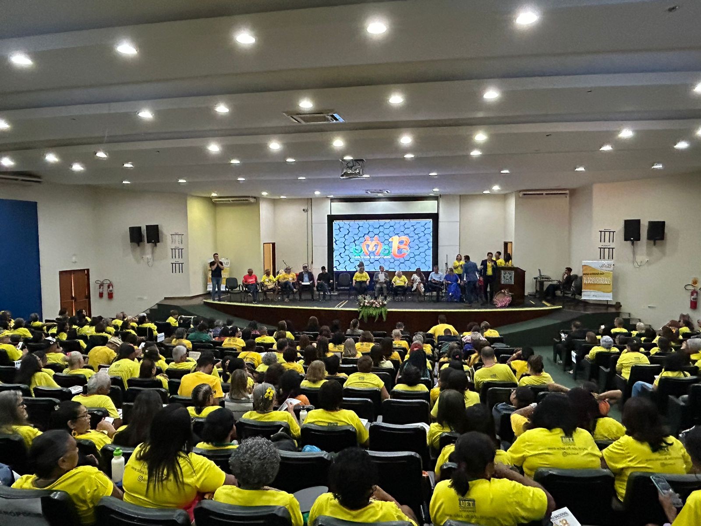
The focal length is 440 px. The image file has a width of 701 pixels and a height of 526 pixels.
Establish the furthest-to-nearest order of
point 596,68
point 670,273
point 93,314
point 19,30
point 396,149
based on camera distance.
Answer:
point 93,314 > point 670,273 > point 396,149 > point 596,68 > point 19,30

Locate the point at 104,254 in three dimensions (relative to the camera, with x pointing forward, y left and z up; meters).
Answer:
(15.34, 8.52, 0.28)

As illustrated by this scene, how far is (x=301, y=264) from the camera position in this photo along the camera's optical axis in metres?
18.4

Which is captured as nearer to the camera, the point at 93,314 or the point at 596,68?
the point at 596,68

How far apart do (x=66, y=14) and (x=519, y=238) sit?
47.3ft

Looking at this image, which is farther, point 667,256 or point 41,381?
point 667,256

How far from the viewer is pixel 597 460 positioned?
2.64 meters

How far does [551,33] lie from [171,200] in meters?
13.9

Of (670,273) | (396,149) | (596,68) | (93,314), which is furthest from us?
(93,314)

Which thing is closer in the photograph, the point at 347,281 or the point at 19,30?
the point at 19,30

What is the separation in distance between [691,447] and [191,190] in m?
14.8

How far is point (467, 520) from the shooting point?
2.08 meters

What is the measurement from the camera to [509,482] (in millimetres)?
2100

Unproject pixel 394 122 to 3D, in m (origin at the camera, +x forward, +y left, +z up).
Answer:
(7.52, -0.75, 2.39)

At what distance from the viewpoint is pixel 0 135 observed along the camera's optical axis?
747 centimetres

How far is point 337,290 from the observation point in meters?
15.7

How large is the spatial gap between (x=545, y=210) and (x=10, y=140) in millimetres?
14981

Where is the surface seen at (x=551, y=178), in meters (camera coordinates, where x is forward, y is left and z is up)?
(12.62, -5.74, 2.40)

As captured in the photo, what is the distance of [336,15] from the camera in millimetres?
3799

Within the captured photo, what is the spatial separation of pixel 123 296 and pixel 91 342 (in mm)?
8723

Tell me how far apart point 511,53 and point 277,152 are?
211 inches

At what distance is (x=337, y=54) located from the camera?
453 centimetres

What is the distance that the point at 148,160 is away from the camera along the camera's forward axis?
31.8 ft
